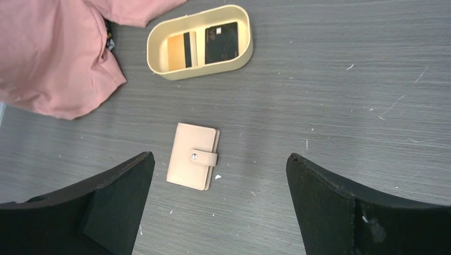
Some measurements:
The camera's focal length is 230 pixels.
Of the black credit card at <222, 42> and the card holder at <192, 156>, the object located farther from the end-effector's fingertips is the black credit card.
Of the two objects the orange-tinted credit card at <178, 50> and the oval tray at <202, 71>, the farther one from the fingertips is the orange-tinted credit card.
